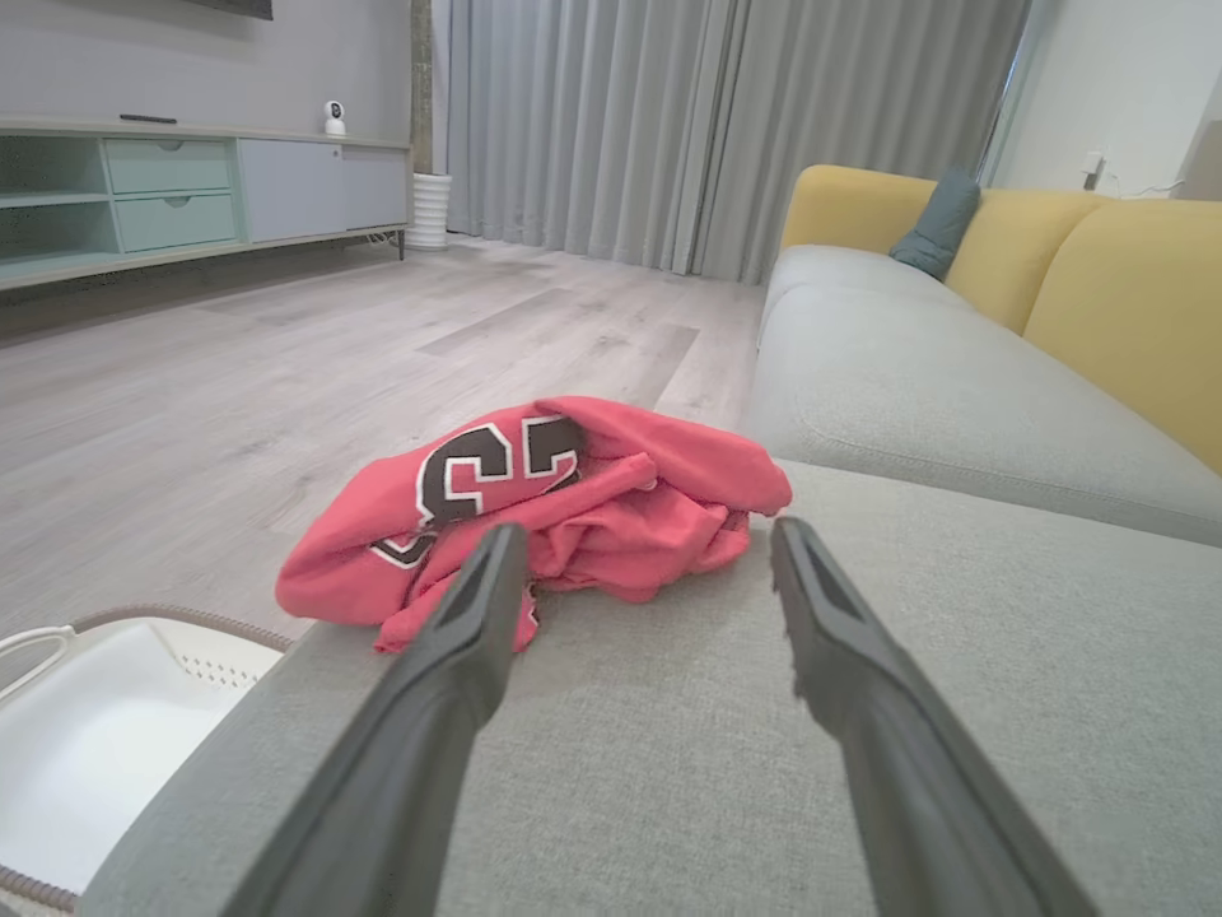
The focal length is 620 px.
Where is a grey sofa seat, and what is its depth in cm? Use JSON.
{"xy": [906, 392], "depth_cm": 78.4}
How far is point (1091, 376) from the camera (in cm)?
118.1
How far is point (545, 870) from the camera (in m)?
0.210
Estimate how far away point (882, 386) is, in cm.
79.9
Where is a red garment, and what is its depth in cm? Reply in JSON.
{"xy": [629, 485], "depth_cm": 28.7}
